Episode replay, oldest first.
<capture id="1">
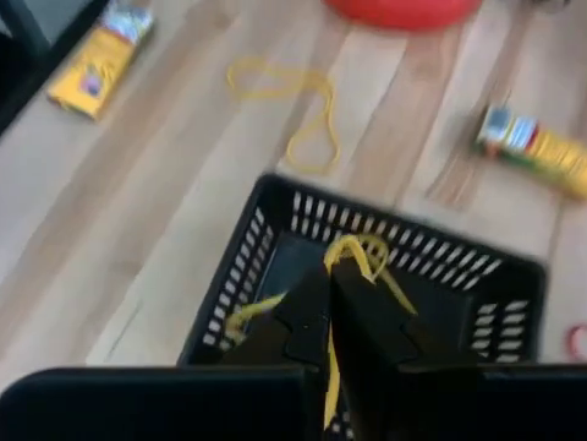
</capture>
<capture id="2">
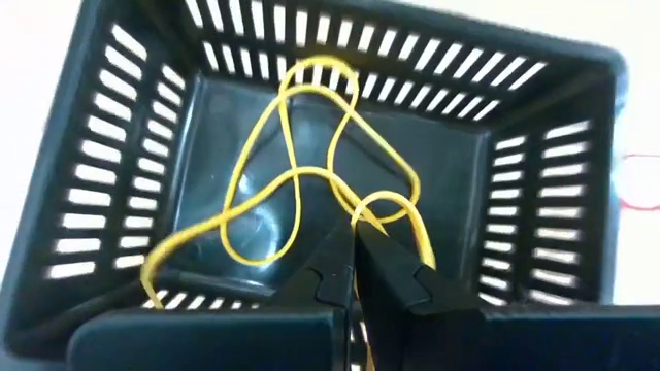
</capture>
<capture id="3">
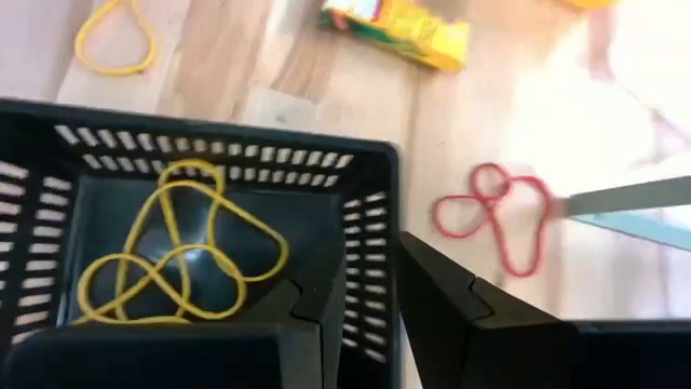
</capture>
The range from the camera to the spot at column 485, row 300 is 0.066 metres.
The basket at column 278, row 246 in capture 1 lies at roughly 0.251 metres from the camera.
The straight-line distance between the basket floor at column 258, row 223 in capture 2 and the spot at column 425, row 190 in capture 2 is 0.071 metres.
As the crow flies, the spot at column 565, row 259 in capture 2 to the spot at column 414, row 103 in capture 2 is 0.076 metres.
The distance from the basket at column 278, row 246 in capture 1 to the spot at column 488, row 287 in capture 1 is 0.125 metres.
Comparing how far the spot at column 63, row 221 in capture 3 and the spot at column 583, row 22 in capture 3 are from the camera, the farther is the spot at column 583, row 22 in capture 3.
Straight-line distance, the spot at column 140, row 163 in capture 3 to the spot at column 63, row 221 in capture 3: 0.042 metres.
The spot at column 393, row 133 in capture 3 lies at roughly 0.218 metres from the camera.
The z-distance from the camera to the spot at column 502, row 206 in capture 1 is 0.264 metres.
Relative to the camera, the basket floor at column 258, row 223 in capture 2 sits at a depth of 0.137 metres.
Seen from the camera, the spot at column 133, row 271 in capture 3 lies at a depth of 0.166 metres.
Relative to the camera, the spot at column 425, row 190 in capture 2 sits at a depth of 0.144 metres.
